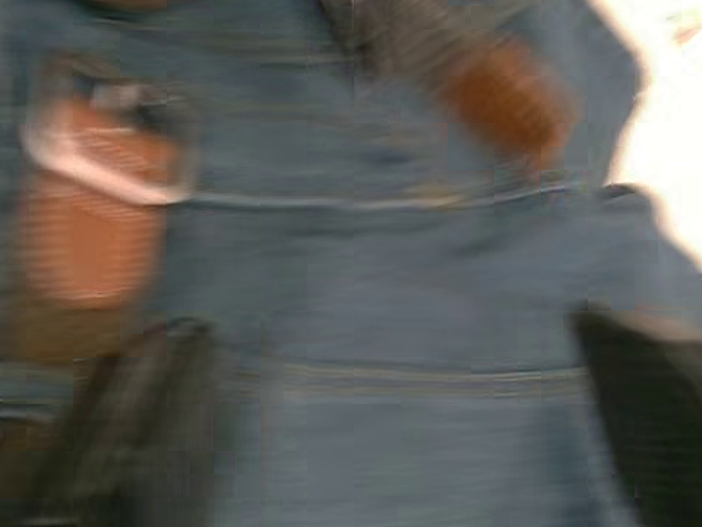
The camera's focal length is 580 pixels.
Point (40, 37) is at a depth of 17.4 centimetres.
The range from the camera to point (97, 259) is 15.3 centimetres.
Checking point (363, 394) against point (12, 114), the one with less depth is point (12, 114).
